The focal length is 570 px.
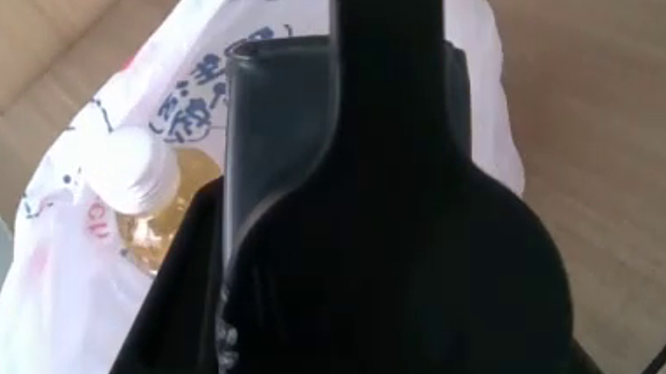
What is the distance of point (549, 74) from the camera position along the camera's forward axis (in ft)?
1.467

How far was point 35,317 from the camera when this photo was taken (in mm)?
319

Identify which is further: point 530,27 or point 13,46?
point 13,46

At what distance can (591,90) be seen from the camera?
1.409 ft

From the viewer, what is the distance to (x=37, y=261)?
0.314m

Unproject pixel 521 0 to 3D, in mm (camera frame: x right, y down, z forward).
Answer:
(150, -149, 487)

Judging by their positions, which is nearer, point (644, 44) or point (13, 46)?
point (644, 44)

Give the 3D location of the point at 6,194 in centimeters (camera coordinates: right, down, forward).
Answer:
(-32.8, 0.7, 54.0)

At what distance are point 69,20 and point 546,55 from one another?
1.643 feet

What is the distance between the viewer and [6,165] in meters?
0.566

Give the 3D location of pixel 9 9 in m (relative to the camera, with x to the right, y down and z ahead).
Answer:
(-0.347, -0.191, 0.590)

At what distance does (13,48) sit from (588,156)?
581mm

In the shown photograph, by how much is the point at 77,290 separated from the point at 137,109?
0.127m

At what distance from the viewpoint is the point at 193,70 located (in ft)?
1.038

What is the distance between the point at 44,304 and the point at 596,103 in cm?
39.0

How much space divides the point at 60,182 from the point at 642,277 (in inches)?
13.15

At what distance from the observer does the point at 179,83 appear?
315mm

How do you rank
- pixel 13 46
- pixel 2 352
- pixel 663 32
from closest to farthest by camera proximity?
pixel 2 352 < pixel 663 32 < pixel 13 46

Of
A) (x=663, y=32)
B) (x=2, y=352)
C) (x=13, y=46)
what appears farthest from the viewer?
(x=13, y=46)

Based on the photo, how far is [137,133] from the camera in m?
0.284

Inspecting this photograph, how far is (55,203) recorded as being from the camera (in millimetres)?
307

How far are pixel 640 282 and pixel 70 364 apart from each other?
339 mm
